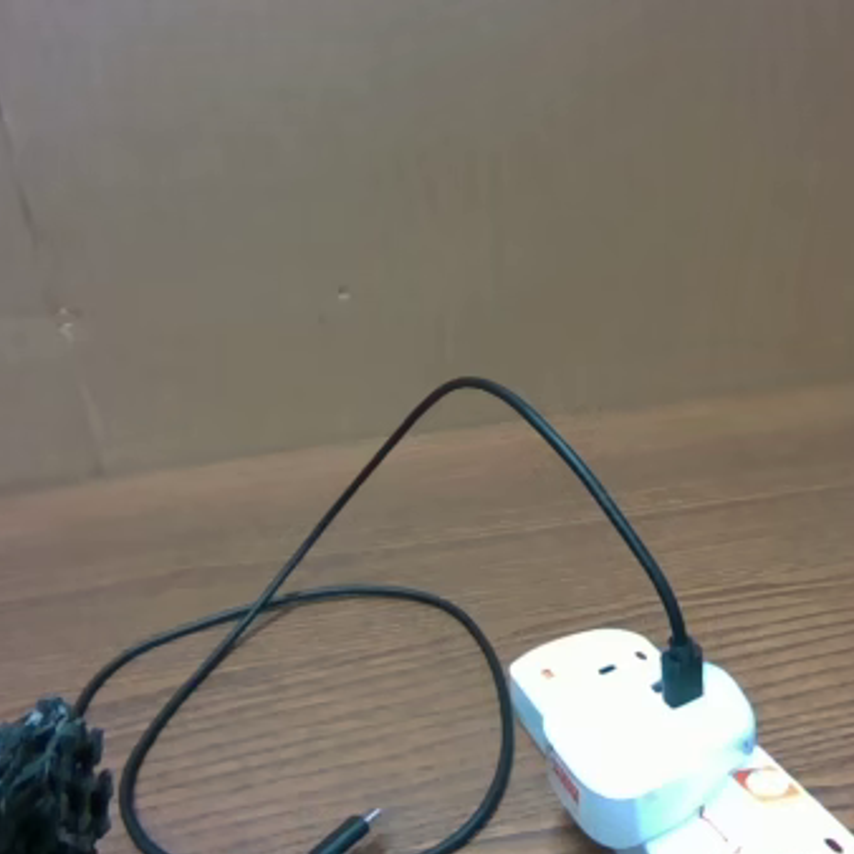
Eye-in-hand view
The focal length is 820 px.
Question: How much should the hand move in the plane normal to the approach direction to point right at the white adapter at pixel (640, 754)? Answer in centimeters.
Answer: right: 4.0 centimeters, down: 12.7 centimeters

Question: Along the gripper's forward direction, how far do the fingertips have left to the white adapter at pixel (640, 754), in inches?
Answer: 5.0 inches

